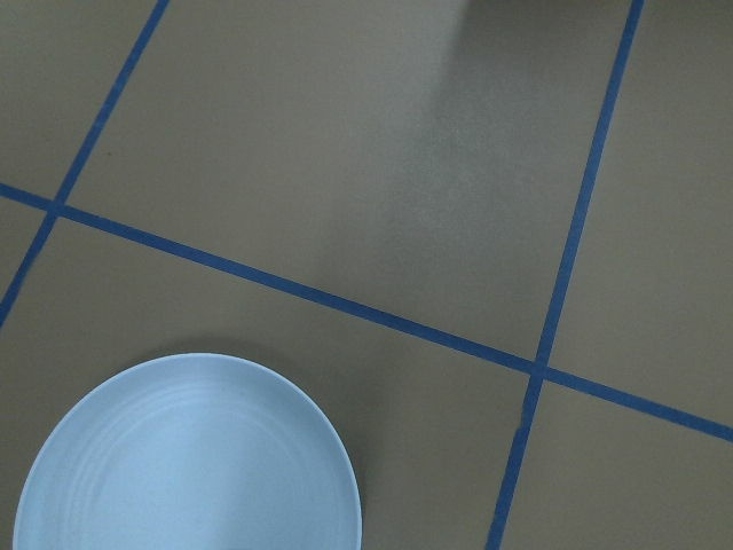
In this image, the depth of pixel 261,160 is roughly 43.8cm.
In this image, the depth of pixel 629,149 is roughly 44.6cm.
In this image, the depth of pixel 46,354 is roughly 39.8cm.
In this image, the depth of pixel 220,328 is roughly 40.6cm.
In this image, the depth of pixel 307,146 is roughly 44.1cm.
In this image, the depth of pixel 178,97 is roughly 45.0cm.
